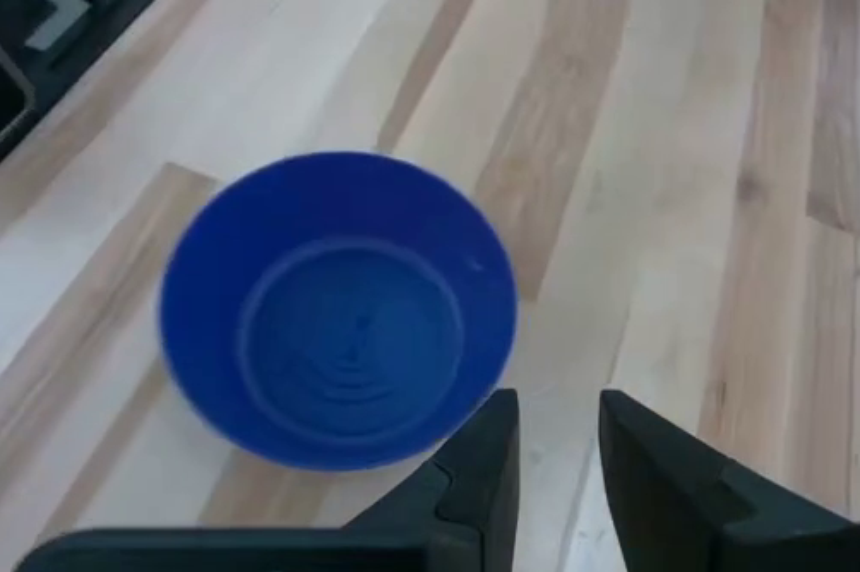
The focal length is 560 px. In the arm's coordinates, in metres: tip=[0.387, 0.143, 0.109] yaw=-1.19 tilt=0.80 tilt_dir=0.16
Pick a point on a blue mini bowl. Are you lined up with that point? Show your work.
Blue mini bowl: pixel (338, 293)
Going straight down, the gripper lands at: (466, 480)
Offset right in the image ≈ -0.057 m
Offset up in the image ≈ 0.073 m
Image right, in the arm's axes = (cos(yaw), sin(yaw)) = (cos(-1.19), sin(-1.19)) = (0.372, -0.928)
Image up, in the arm's axes = (-sin(yaw), cos(yaw)) = (0.928, 0.372)
Move = offset right · image right + offset up · image up = -0.057 · (0.372, -0.928) + 0.073 · (0.928, 0.372) = (0.047, 0.080) m
New position = tip + move = (0.387, 0.143) + (0.047, 0.080) = (0.434, 0.223) m
Length of the move = √(0.047² + 0.080²) = 0.093 m
Lined up (within 0.02 m)? 0.093 ≥ 0.02, so no
